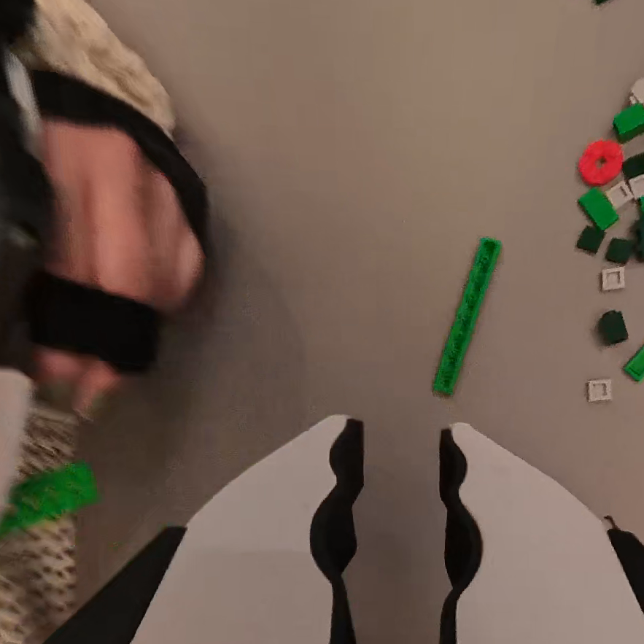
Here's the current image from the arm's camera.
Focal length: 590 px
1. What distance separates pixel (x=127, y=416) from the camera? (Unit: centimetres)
Estimated at 32 centimetres.
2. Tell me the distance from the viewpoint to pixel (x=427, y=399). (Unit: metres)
Close to 0.25 metres.
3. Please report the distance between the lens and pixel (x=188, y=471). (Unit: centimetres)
I'd estimate 29 centimetres.
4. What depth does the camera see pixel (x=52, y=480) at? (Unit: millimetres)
Depth: 213 millimetres.
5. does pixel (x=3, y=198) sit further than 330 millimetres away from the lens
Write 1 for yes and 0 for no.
0
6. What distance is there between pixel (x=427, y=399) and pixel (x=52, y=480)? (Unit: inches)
Around 6 inches, point to point.
